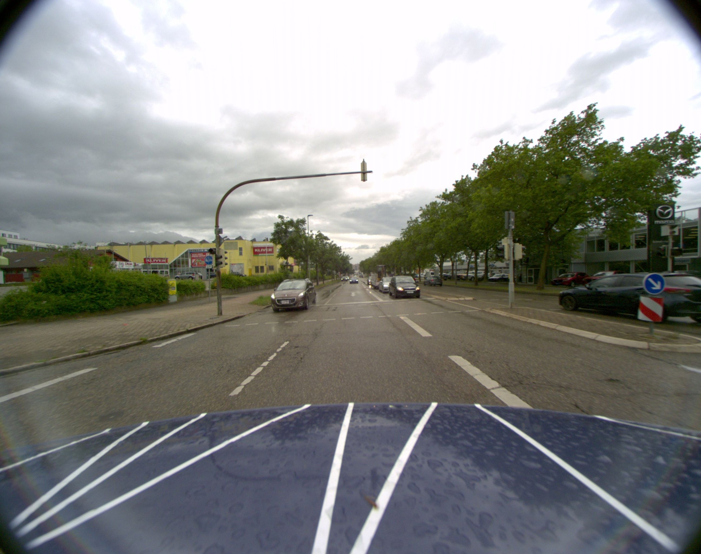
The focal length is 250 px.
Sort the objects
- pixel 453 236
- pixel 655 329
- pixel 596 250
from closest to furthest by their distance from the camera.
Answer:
pixel 655 329
pixel 453 236
pixel 596 250

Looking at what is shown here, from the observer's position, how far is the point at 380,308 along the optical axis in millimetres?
12529

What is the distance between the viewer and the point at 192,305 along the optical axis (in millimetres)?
15003

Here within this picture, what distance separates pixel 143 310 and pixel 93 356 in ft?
28.3

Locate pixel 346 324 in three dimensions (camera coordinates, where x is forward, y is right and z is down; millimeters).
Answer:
(8739, -181, 1582)

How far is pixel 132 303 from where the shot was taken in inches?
494

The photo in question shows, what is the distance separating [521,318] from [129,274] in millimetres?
18094

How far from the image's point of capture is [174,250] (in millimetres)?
69646

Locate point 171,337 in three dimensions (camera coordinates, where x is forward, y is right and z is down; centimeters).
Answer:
(753, -551, 178)

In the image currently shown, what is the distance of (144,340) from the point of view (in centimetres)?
724

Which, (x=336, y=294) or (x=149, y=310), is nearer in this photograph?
(x=149, y=310)

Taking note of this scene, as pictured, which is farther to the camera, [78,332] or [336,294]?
[336,294]

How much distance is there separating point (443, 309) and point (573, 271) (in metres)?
31.0

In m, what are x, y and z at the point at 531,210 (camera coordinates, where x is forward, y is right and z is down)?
(18.90, 13.79, -5.33)

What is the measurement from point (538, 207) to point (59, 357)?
2392 centimetres

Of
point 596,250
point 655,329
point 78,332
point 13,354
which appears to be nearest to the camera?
point 655,329

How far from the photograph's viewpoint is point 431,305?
12.9 meters

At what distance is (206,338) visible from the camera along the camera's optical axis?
7.60m

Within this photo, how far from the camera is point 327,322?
9.31 meters

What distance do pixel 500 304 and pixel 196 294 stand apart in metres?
20.0

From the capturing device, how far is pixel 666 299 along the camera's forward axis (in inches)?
193

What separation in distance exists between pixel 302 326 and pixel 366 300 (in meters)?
8.50

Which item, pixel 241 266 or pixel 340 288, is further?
pixel 241 266
